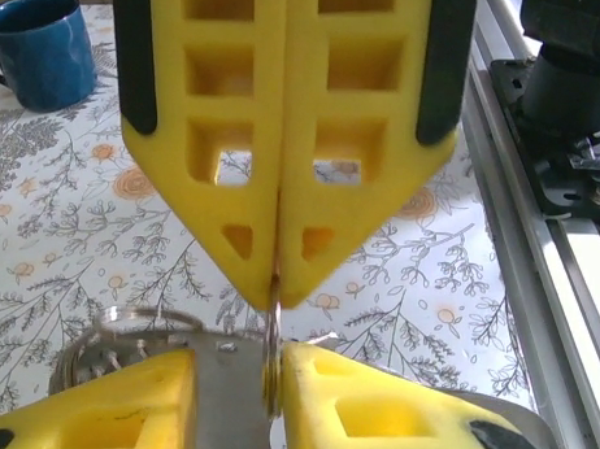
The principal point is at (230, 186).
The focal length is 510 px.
How far and in which direction is the flat silver key from the gripper's fingertips? Give it as x, y, z in centimetres using camera axes x right, y down, z forward.
(-0.3, 9.0, 15.3)
Find the blue mug in the camera frame (x right, y down, z forward) and report its coordinates in centimetres.
(-16.7, -11.8, 43.7)
